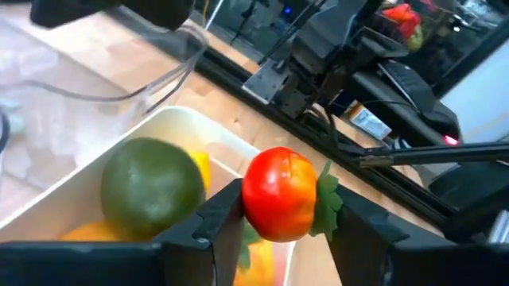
> Quick one: is the small red tomato near <280, 179> under 1cm wide?
No
> Looking at this photo, what's the depth of the small red tomato near <280, 179>? (Unit: centimeters)
~8.8cm
